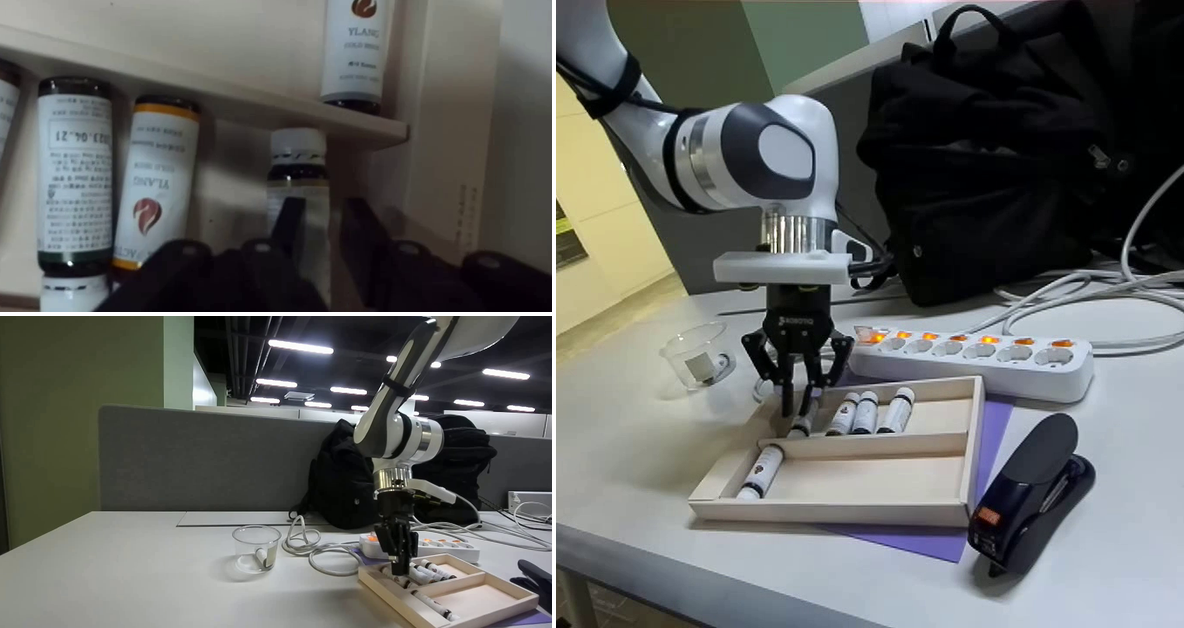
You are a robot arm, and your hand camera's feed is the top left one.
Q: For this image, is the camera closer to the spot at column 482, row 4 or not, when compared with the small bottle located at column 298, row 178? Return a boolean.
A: False
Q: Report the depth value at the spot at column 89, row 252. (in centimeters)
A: Around 14.9 centimeters.
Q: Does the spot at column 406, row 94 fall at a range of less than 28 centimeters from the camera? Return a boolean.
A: True
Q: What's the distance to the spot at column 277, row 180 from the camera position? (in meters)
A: Around 0.178 meters.
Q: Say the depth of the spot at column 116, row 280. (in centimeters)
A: Around 15.5 centimeters.
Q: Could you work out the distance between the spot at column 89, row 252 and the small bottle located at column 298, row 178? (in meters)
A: Around 0.077 meters.
